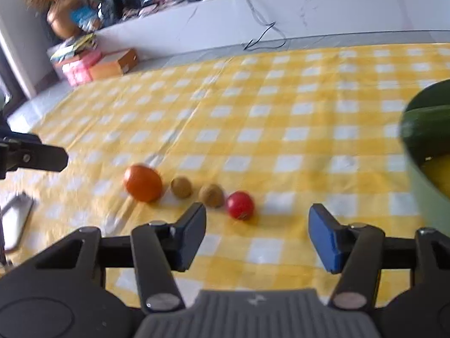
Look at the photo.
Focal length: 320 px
The true width of the red fruit seen at (x=240, y=203) is 2.7 cm.
Of the cucumber seen at (x=442, y=129) and the red fruit seen at (x=240, y=203), the one sitting further away is the red fruit.
